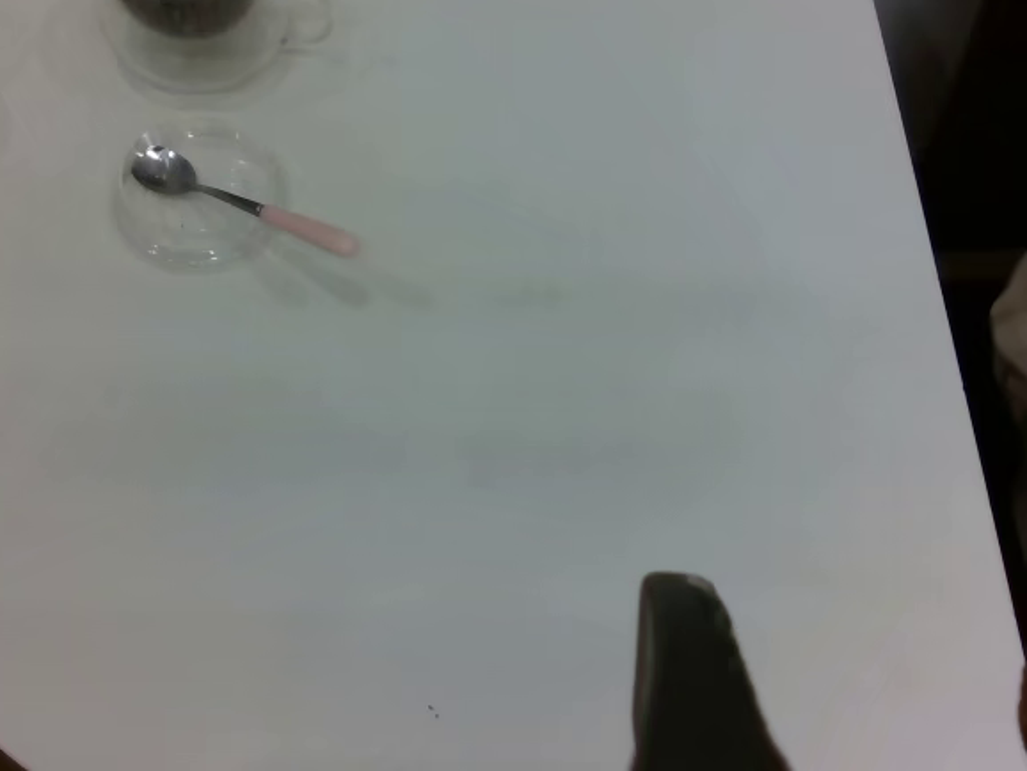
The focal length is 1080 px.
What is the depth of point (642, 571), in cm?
47.8
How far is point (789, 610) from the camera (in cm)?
47.3
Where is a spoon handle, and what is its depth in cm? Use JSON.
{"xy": [326, 237], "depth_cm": 54.5}
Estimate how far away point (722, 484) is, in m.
0.498
